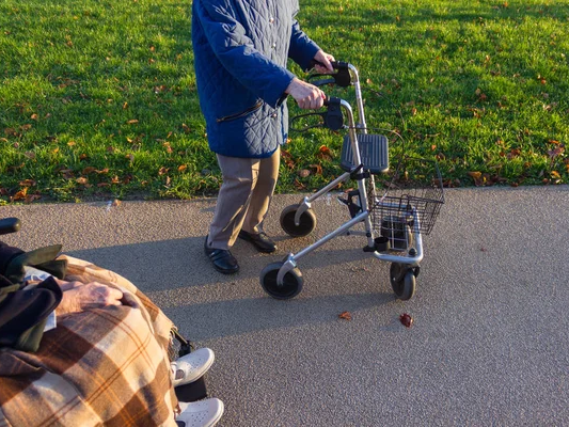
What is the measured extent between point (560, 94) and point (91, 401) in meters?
5.91

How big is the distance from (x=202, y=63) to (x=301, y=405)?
1884 mm

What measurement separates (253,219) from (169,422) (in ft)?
6.24

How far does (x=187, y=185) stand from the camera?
14.8ft

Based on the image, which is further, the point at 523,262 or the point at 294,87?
the point at 523,262

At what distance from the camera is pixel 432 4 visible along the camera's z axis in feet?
29.3

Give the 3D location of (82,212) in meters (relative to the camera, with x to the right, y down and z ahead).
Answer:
(-1.55, 0.00, 4.24)

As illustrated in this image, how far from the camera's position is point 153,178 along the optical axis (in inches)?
182

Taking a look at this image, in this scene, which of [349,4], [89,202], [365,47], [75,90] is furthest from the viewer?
[349,4]

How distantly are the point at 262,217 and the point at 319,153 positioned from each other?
140cm

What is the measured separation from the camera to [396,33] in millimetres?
7662

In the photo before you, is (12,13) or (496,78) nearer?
(496,78)

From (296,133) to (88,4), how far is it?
5.51 m

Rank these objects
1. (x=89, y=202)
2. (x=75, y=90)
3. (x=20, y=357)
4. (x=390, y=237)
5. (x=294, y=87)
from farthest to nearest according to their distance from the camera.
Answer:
(x=75, y=90), (x=89, y=202), (x=390, y=237), (x=294, y=87), (x=20, y=357)

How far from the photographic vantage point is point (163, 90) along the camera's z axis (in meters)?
6.26

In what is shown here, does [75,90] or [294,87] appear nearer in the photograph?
[294,87]

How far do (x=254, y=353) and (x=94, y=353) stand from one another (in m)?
1.27

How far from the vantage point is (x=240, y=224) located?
11.6 ft

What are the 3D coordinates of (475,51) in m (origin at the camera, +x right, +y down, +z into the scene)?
(2.49, -2.11, 7.13)

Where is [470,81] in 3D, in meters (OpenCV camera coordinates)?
(2.14, -1.52, 6.32)

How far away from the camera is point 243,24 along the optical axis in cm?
288

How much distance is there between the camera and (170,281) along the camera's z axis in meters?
3.55

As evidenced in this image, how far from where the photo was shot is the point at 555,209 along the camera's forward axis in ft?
13.9
